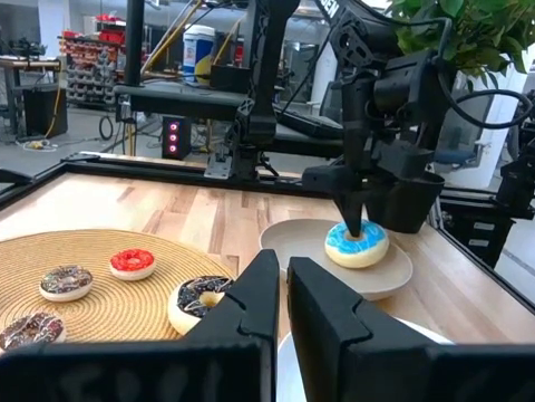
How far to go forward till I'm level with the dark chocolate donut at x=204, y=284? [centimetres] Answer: Approx. 22.1 centimetres.
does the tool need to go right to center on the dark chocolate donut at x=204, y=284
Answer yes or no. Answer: No.
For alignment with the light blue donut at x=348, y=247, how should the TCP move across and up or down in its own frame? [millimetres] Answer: 116 millimetres to the right; 165 millimetres down.
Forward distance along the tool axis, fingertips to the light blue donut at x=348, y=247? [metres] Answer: Approx. 0.342 metres.
